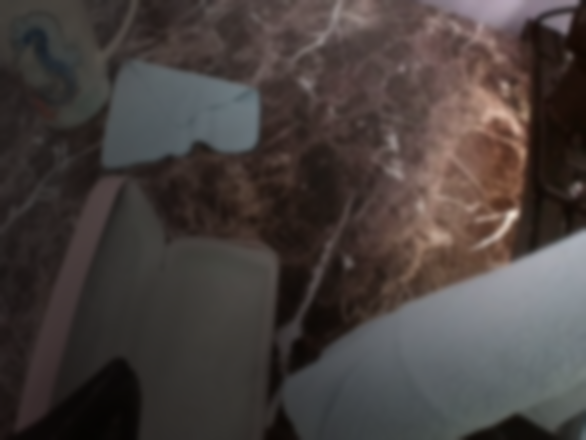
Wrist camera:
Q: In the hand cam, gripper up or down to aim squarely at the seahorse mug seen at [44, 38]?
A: up
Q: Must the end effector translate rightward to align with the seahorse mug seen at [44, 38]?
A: No
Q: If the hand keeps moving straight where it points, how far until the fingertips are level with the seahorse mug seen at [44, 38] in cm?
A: 17.9
